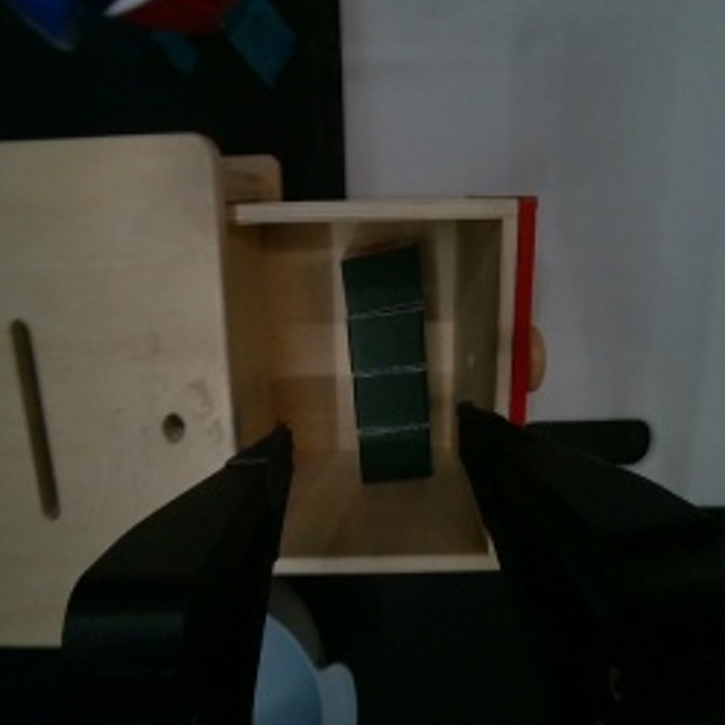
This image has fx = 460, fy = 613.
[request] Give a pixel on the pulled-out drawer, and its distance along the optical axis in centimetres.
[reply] 381,381, 21.4 centimeters
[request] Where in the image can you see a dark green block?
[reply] 390,358
